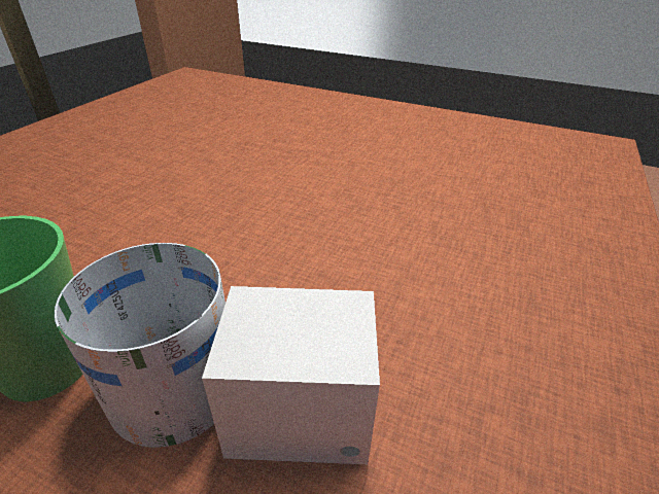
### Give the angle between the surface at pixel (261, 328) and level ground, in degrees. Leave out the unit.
0

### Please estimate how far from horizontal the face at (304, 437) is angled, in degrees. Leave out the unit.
90

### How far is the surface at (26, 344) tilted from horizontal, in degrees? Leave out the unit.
83

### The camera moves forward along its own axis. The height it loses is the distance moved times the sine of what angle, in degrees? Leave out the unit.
38

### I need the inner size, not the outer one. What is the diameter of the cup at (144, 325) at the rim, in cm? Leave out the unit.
9

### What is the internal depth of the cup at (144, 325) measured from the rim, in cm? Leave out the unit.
9

